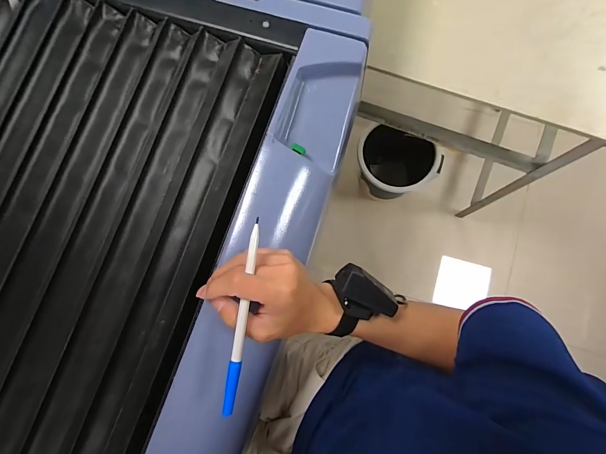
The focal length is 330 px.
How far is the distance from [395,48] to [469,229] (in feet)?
2.828

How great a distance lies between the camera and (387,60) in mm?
620

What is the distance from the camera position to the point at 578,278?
146.0cm

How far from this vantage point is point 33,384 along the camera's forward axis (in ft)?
1.208

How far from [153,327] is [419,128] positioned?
0.740 metres

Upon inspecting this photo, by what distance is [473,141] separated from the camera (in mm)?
801

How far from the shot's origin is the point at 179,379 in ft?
1.113

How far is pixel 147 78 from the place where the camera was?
0.403 meters

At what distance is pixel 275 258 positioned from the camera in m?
0.331

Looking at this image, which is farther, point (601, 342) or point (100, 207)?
point (601, 342)

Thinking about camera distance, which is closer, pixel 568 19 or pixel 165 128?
pixel 165 128

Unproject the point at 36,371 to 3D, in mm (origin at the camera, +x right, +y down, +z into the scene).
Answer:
(-297, 161, 367)

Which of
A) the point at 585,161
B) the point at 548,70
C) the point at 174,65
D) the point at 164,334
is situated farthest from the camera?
the point at 585,161

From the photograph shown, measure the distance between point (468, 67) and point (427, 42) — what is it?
0.092 m

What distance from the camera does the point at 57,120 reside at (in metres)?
0.406

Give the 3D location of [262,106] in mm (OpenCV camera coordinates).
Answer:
(-48, -143, 390)

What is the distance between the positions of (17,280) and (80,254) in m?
0.084

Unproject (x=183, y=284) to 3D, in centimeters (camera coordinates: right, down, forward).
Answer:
(-13.4, 6.4, 36.8)

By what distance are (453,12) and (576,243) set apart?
1314 mm

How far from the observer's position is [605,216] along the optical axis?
1.372 meters

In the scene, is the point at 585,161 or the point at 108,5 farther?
the point at 585,161

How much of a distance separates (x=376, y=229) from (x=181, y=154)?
0.907 metres

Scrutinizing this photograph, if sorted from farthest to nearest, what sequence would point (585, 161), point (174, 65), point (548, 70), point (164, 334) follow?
point (585, 161)
point (548, 70)
point (174, 65)
point (164, 334)
